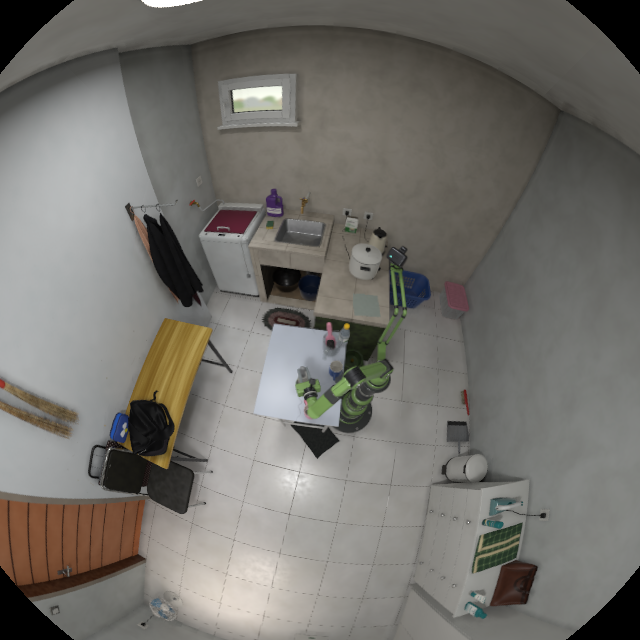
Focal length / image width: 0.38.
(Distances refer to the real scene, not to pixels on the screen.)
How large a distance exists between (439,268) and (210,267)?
262.5cm

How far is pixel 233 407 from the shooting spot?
201.6cm

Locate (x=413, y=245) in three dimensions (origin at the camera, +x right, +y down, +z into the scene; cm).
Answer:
(99.6, -79.3, 237.9)

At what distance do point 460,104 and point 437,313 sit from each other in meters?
2.259

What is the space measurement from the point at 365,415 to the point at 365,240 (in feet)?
5.306

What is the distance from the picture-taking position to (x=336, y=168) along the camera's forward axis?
1.828m

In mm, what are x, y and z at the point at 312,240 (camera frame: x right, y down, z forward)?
(-72, -764, 2252)

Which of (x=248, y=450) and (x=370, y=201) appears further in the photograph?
(x=370, y=201)

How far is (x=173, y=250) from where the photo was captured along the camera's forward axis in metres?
1.265

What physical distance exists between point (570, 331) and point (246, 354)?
272.9cm

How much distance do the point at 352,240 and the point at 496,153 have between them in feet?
5.252

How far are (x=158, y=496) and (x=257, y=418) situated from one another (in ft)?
3.642

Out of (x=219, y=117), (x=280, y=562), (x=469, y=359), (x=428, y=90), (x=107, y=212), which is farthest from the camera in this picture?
(x=469, y=359)

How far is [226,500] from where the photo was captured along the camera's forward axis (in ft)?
5.103

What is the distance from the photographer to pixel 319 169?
186.0 centimetres

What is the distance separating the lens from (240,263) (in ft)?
7.291

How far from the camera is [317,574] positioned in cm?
123.0

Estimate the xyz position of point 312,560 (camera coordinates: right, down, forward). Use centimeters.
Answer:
(-6.2, 199.2, 131.0)

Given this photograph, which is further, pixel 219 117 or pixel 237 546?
pixel 219 117

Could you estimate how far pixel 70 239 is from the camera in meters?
0.683

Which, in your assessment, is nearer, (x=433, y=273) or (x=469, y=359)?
(x=469, y=359)

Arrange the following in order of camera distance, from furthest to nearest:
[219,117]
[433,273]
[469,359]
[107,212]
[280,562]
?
1. [433,273]
2. [469,359]
3. [219,117]
4. [280,562]
5. [107,212]

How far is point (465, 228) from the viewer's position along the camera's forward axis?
203.1cm
